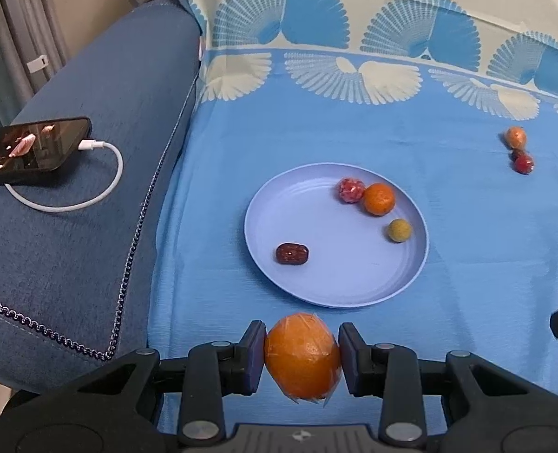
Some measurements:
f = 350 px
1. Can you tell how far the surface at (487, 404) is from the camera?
I'd estimate 6 cm.
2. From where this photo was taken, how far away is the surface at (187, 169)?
Somewhere near 44 cm.
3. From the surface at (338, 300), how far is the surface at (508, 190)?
The distance is about 32 cm.
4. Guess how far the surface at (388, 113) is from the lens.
Approximately 54 cm.
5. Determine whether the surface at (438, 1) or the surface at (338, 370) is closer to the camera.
It looks like the surface at (338, 370) is nearer.
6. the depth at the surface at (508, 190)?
The camera is 43 cm from the surface at (508, 190).
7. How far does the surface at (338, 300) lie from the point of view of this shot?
The camera is 33 cm from the surface at (338, 300).
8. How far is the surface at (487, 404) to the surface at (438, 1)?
Estimated: 74 cm.
